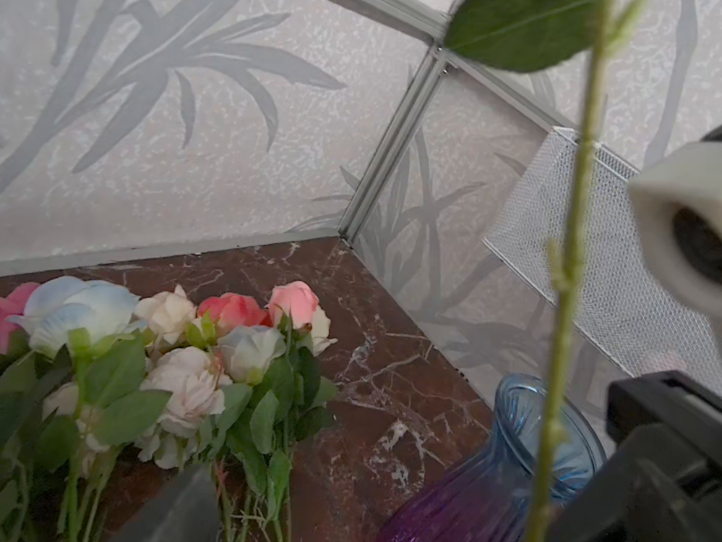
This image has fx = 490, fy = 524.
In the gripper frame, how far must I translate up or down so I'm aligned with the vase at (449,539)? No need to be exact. 309 mm down.
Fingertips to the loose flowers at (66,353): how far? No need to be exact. I'd put it at 397 mm.
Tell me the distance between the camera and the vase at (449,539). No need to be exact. Estimated at 393 mm.
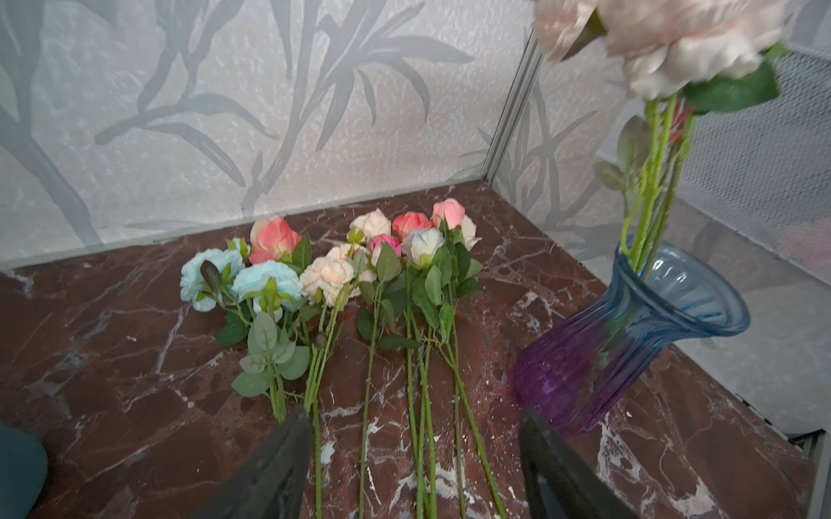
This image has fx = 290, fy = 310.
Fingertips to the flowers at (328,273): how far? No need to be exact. I'd put it at 314 mm.
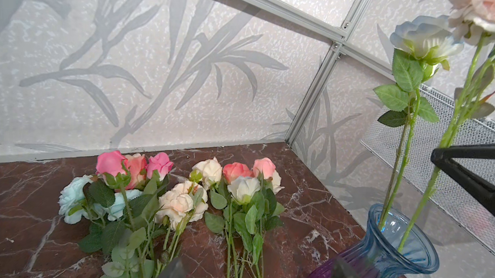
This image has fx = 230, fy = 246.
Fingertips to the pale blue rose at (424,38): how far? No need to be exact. I'd put it at 363 mm.
